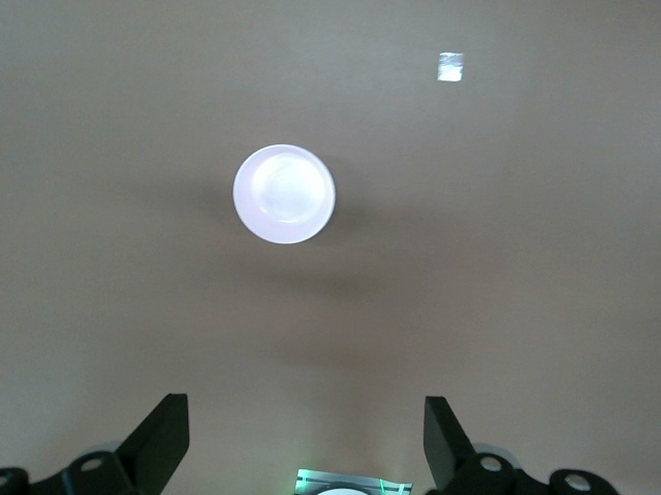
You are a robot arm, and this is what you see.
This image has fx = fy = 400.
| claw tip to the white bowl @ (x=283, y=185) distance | 15.1 inches |
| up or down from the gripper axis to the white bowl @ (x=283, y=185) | up |
